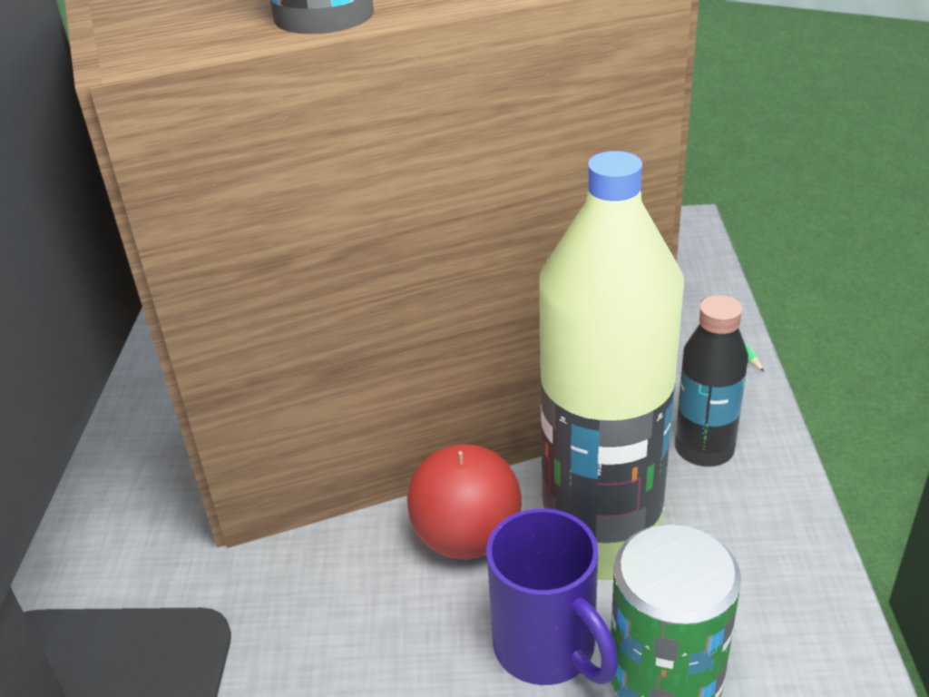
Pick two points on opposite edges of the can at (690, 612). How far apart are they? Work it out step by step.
True size ≈ 7.2 cm
Edges: (611, 609), (735, 614)
Apparent size = sqrt((735 - 611)^2 + (614 - 609)^2) = 124 px
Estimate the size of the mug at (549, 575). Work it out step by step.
True size ≈ 11.5 cm
Edges: (545, 508), (557, 683)
Apparent size = sqrt((557 - 545)^2 + (683 - 508)^2) = 175 px
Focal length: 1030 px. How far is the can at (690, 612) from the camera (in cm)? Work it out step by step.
Distance = focal length * true size / apparent size = 1030 * 7.2 / 124 = 59.8 cm
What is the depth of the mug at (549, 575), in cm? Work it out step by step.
Distance = focal length * true size / apparent size = 1030 * 11.5 / 175 = 67.7 cm
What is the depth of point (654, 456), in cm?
67.8
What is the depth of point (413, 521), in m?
0.738
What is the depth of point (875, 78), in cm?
308.8
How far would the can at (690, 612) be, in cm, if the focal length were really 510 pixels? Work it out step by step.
Distance = focal length * true size / apparent size = 510 * 7.2 / 124 = 29.6 cm
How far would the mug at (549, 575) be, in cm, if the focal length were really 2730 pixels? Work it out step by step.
Distance = focal length * true size / apparent size = 2730 * 11.5 / 175 = 179.4 cm
